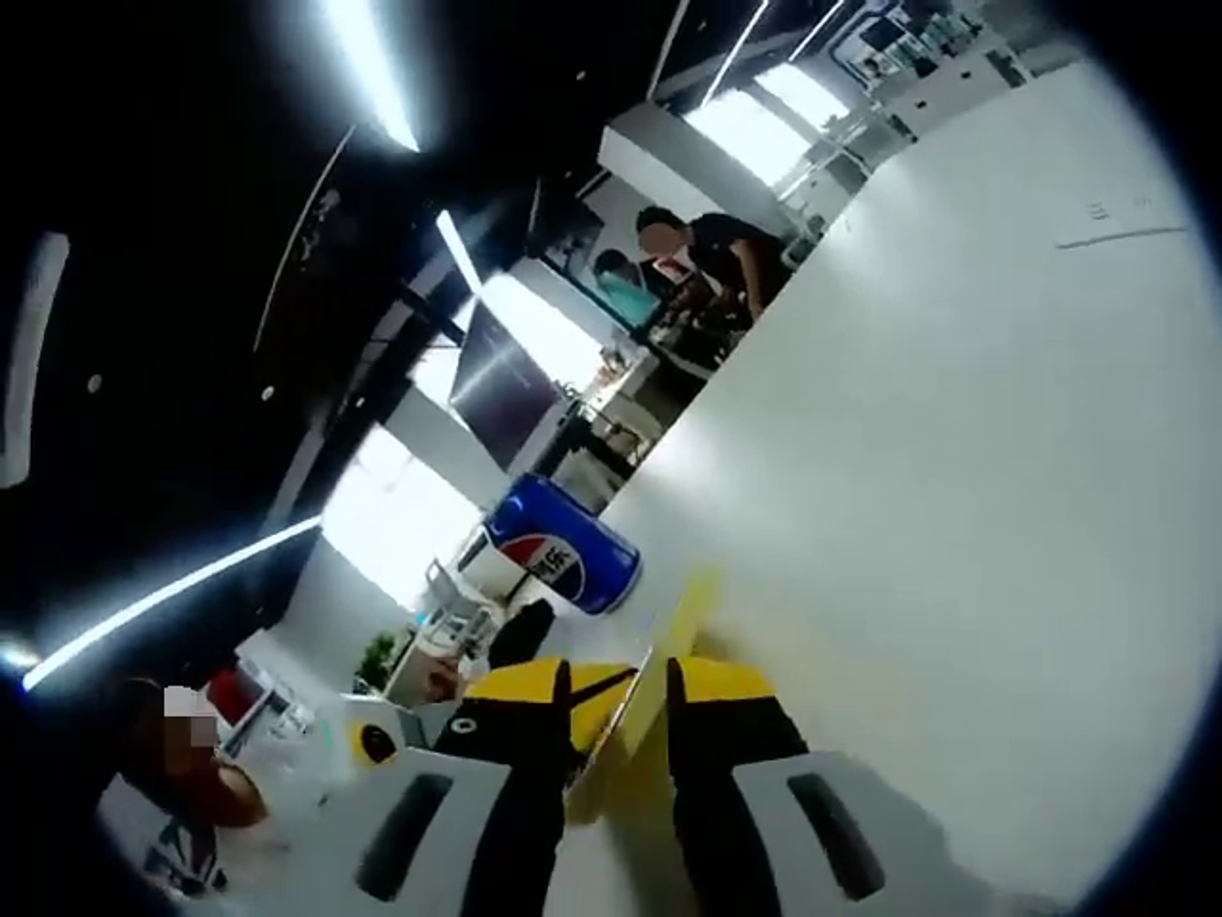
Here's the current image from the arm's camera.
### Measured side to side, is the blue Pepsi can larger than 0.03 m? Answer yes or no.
yes

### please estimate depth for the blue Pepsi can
about 0.265 m

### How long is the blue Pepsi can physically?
about 0.107 m

